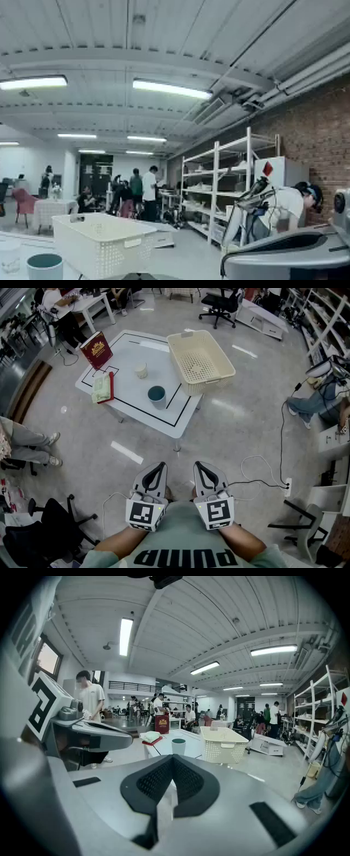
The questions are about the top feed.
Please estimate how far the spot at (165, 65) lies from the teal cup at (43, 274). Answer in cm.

Roughly 263.5 cm.

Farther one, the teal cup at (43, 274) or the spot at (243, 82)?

The spot at (243, 82).

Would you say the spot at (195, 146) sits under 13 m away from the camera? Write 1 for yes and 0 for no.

1

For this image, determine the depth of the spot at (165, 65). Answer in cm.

Roughly 250.4 cm.

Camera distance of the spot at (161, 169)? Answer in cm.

Roughly 551.2 cm.

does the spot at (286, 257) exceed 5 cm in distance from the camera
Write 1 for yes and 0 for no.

1

